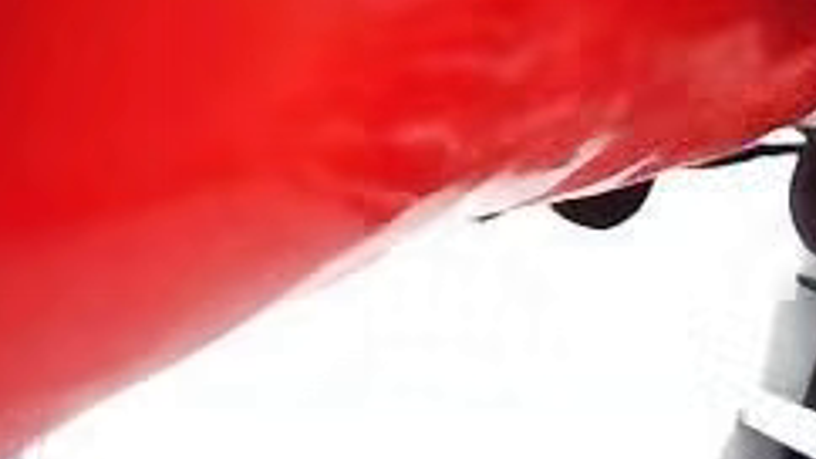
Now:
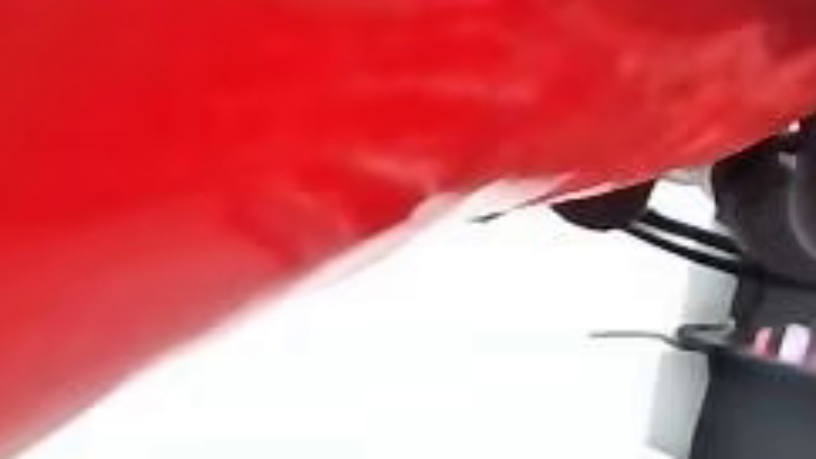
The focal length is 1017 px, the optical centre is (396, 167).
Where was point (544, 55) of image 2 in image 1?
on the gripper
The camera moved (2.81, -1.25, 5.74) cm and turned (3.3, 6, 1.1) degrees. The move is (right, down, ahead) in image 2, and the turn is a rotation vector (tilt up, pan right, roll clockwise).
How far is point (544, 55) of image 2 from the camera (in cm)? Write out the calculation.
Same point in image 1: it moves with the camera, so can't triangulate
Depth ≈ 6.5 cm
